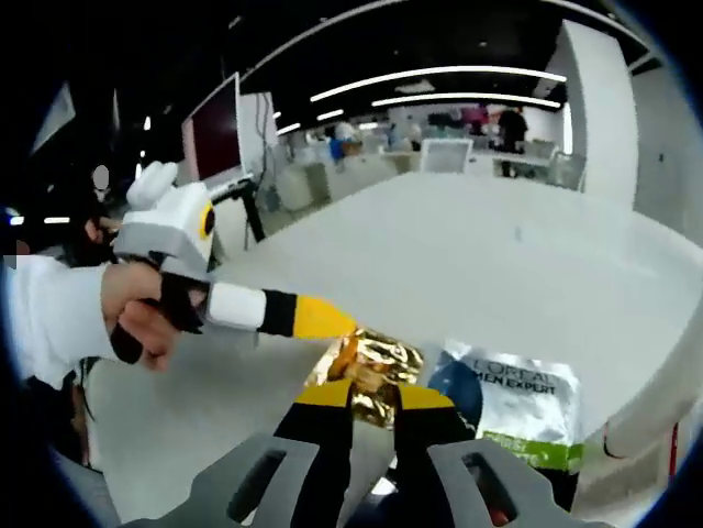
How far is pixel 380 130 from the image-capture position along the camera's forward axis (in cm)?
337.9

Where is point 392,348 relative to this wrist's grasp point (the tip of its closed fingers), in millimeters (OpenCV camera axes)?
(6, -7, 21)

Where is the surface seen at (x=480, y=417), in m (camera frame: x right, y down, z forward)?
(0.068, 0.084, 0.107)

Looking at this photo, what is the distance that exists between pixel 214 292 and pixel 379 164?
98.81 inches

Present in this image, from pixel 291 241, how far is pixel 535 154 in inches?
142.59

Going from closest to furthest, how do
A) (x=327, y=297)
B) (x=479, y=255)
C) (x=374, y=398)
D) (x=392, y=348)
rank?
(x=374, y=398), (x=392, y=348), (x=327, y=297), (x=479, y=255)

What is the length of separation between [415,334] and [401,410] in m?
0.11

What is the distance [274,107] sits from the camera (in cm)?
330.8

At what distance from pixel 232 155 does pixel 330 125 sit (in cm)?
403.7

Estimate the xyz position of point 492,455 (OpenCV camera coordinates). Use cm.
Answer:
(3.6, 5.1, 4.4)

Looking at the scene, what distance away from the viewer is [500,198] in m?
0.49

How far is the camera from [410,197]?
55.2cm

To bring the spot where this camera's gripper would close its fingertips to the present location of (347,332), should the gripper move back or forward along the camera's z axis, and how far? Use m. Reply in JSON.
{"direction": "forward", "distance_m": 0.021}

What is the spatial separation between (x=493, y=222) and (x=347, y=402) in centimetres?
38.6

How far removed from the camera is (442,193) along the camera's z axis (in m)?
0.56

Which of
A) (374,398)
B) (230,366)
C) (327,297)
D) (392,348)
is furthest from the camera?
(327,297)

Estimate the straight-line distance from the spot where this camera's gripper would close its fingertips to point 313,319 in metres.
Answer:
0.05

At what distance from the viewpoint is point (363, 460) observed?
0.10 meters

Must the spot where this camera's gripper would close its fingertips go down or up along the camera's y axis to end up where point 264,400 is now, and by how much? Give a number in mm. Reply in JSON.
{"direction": "down", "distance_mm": 37}

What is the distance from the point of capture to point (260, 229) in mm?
631

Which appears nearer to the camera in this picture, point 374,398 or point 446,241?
point 374,398

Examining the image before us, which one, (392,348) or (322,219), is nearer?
(392,348)

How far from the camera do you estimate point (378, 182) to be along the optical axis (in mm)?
2386

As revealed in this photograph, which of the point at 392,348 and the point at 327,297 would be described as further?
the point at 327,297

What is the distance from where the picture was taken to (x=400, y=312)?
0.680ft

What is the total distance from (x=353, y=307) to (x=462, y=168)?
1.77 meters

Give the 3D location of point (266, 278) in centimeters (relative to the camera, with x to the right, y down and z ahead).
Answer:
(-13.6, 0.5, 29.7)
